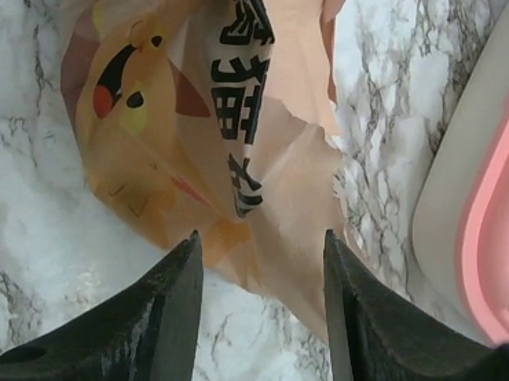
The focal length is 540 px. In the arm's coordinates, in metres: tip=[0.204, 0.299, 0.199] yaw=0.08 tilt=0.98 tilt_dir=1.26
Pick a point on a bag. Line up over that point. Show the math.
Bag: pixel (196, 88)
Spot straight below the gripper: (157, 229)
Error right in the picture ≈ -0.001 m
Error up in the picture ≈ 0.053 m
Picture right, in the arm's axes = (cos(yaw), sin(yaw)) = (cos(0.08), sin(0.08)) = (0.997, 0.080)
Picture up, in the arm's axes = (-sin(yaw), cos(yaw)) = (-0.080, 0.997)
Move = error right × picture right + error up × picture up = -0.001 × (0.997, 0.080) + 0.053 × (-0.080, 0.997) = (-0.005, 0.053) m
Target = tip + move = (0.204, 0.299) + (-0.005, 0.053) = (0.199, 0.352) m
Distance to move = √((-0.005)² + 0.053²) = 0.053 m
Lined up already (within 0.02 m)? 0.053 ≥ 0.02, so no
